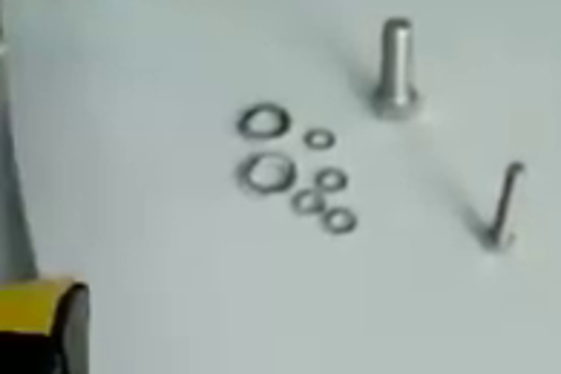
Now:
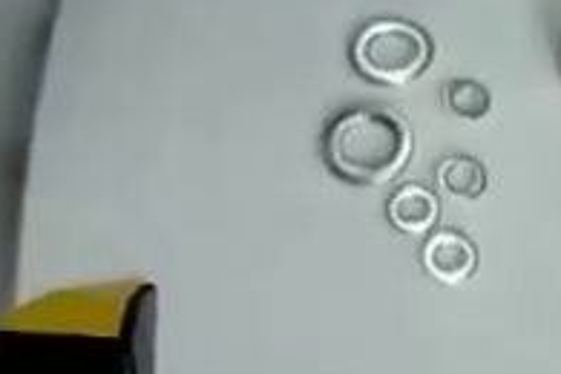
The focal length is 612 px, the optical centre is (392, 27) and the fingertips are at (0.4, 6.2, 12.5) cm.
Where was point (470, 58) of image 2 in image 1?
[315, 117]
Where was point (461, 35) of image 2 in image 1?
[305, 104]
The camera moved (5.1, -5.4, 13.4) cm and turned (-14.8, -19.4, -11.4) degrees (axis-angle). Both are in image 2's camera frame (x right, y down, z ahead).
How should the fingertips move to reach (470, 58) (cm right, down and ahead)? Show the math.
In image 1: (315, 117)
Lens distortion: small
With the camera's turn undone = (315, 117) rotated by (14.8, 19.4, 11.4) degrees = (524, -38)
Shift in y = -38 - 58 = -96 px
Pixels from centre = -38 - 27 = -65 px
Depth = (focal length · move down - pixels from centre · move ahead) / shift = (612 · (-5.4) - (-65) · 13.4) / (-96) = (-3304.8 - (-871)) / (-96) = -2433.8 / (-96) = 25.4 cm
Right of the camera = (x - centre x) · depth / focal length = (470 - 392) · 25.4 / 612 = 3.2 cm
Down from the camera = (y - centre y) · depth / focal length = (58 - 27) · 25.4 / 612 = 1.3 cm
From the fingertips = (right, down, depth) - fingertips = (3.2, 1.3, 25.4) - (0.4, 6.2, 12.5) = (2.8, -4.9, 12.9) cm
Between the fingers? no
